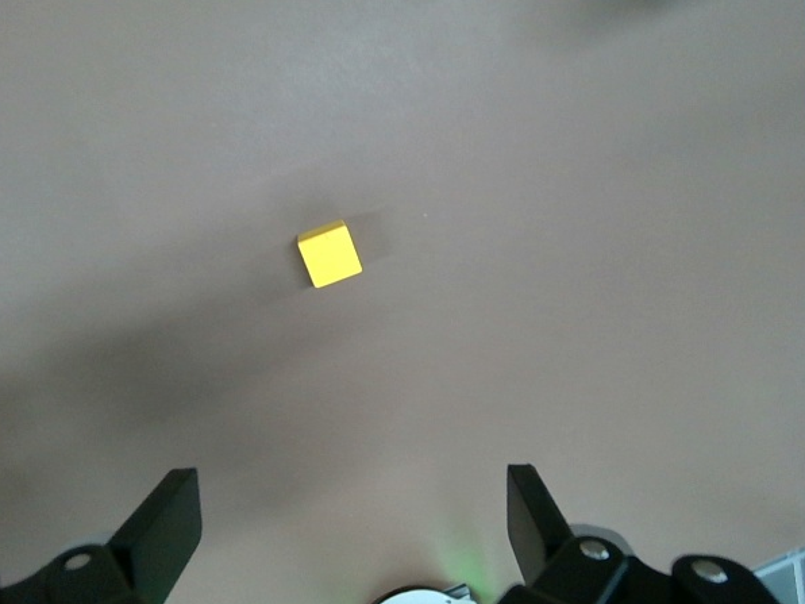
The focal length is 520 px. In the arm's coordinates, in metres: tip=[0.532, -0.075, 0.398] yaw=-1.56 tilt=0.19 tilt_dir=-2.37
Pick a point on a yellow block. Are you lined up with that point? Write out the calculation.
Yellow block: at (326, 246)
Going straight down, the gripper lands at: (323, 255)
Offset right in the picture ≈ 0.003 m
Offset up in the picture ≈ 0.009 m
Picture right, in the arm's axes = (cos(yaw), sin(yaw)) = (cos(-1.56), sin(-1.56)) = (0.011, -1.000)
Picture up, in the arm's axes = (-sin(yaw), cos(yaw)) = (1.000, 0.011)
Move = offset right × picture right + offset up × picture up = 0.003 × (0.011, -1.000) + 0.009 × (1.000, 0.011) = (0.009, -0.003) m
Goal = tip + move = (0.532, -0.075) + (0.009, -0.003) = (0.541, -0.078) m
Length of the move = √(0.009² + (-0.003)²) = 0.009 m
Lined up (within 0.02 m)? 0.009 < 0.02, so yes
